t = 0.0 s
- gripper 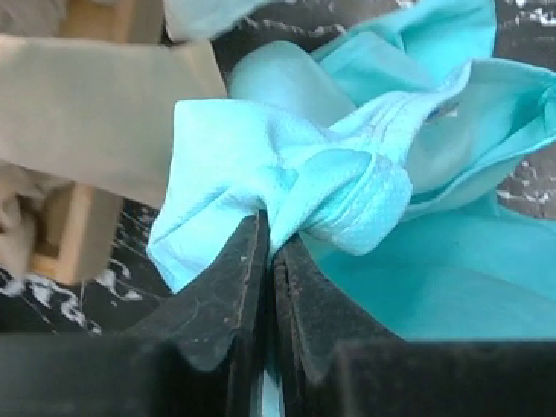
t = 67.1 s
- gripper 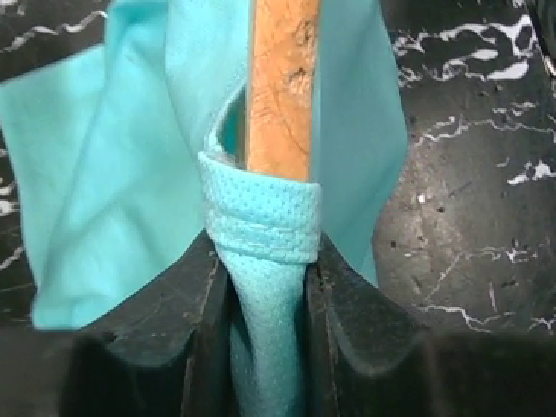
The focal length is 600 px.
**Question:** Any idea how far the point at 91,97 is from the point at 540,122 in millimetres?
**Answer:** 269 mm

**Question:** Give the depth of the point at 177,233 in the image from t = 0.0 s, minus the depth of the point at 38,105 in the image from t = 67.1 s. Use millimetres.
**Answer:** -204 mm

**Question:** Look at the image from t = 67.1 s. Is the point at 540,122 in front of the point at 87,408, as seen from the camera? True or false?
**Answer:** false

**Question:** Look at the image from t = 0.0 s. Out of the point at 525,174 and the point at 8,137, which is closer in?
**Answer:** the point at 8,137

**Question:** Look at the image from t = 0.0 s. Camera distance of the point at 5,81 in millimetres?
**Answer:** 165 mm

